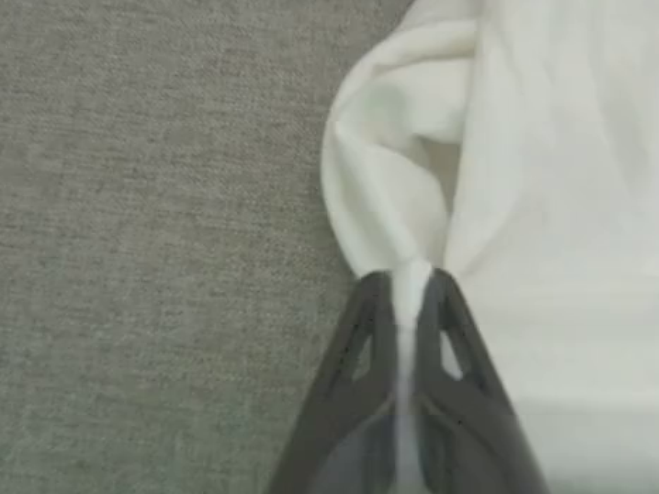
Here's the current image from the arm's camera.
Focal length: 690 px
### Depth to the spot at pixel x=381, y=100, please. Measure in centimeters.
15.1cm

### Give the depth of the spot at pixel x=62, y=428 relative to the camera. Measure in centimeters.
12.9cm

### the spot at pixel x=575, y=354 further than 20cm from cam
no

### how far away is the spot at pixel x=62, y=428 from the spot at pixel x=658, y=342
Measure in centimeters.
11.3cm

